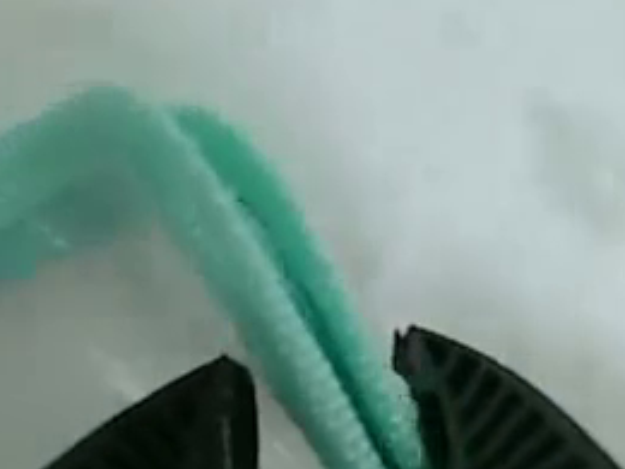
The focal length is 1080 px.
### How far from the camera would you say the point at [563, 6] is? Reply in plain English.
In camera coordinates, the point at [563, 6] has a depth of 158 millimeters.

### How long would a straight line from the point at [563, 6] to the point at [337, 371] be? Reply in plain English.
Measured point to point, the point at [563, 6] and the point at [337, 371] are 65 millimeters apart.

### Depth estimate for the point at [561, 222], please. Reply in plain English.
In camera coordinates, the point at [561, 222] has a depth of 165 millimeters.

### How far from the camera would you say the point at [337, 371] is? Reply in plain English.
In this image, the depth of the point at [337, 371] is roughly 137 millimeters.

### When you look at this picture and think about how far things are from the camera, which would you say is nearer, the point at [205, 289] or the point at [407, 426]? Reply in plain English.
Checking the point at [205, 289] against the point at [407, 426], the one with less depth is the point at [407, 426].

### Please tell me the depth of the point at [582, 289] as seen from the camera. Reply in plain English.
The point at [582, 289] is at a depth of 168 millimeters.

